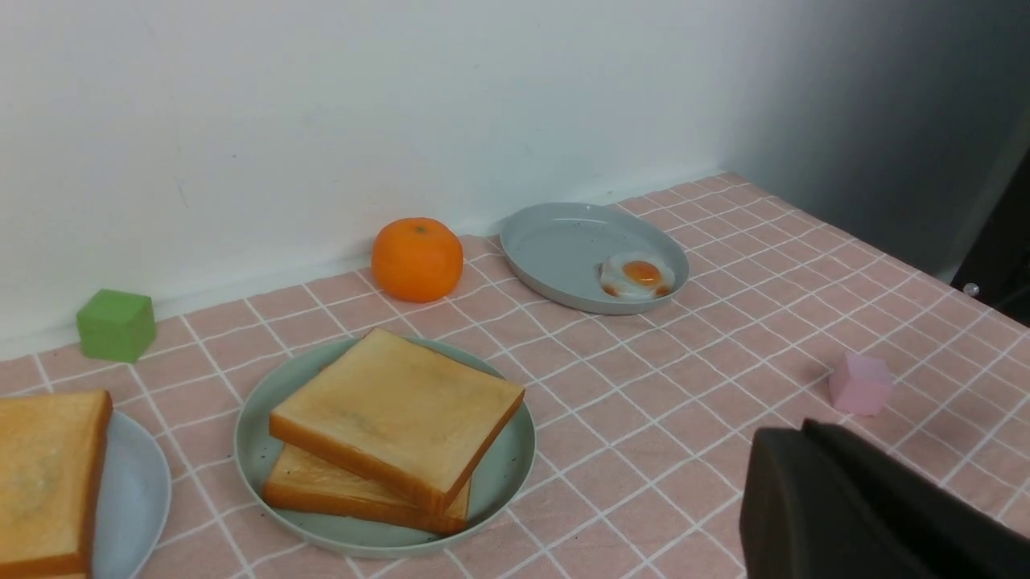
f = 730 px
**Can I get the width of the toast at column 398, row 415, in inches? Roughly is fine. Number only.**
5

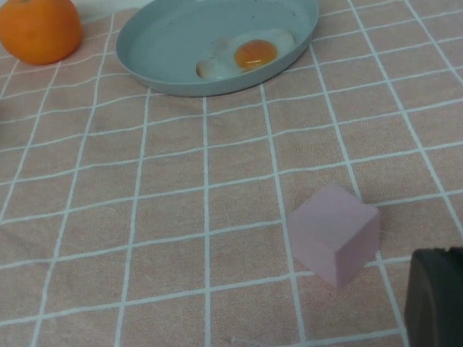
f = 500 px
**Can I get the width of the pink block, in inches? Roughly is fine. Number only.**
2

